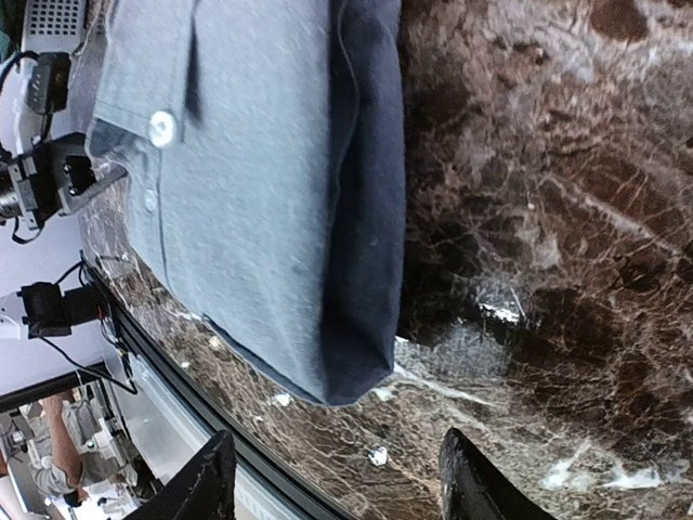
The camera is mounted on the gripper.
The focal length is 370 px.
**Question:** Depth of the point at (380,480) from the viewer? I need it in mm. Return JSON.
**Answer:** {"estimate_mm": 160}

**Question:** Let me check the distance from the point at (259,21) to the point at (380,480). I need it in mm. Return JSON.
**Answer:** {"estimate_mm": 191}

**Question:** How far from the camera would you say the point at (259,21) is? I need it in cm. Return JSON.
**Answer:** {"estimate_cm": 8}

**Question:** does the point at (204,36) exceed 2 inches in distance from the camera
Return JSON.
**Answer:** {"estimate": true}

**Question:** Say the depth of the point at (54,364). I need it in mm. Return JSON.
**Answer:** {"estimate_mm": 659}

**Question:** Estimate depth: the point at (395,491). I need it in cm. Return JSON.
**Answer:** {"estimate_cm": 15}

